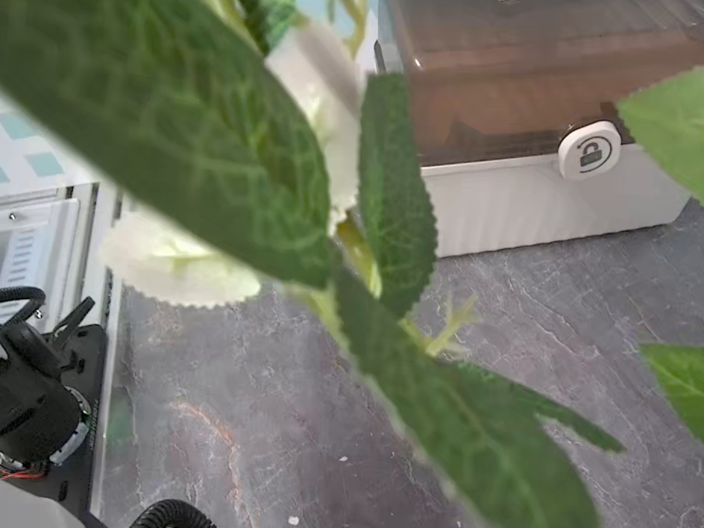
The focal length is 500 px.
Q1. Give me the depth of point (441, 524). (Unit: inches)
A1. 14.9in

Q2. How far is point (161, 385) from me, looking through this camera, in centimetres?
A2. 48.2cm

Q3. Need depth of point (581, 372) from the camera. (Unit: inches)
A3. 17.7in

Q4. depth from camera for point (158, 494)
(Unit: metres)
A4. 0.417m

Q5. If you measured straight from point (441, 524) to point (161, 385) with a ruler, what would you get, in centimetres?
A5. 28.3cm

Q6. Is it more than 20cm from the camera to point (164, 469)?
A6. yes

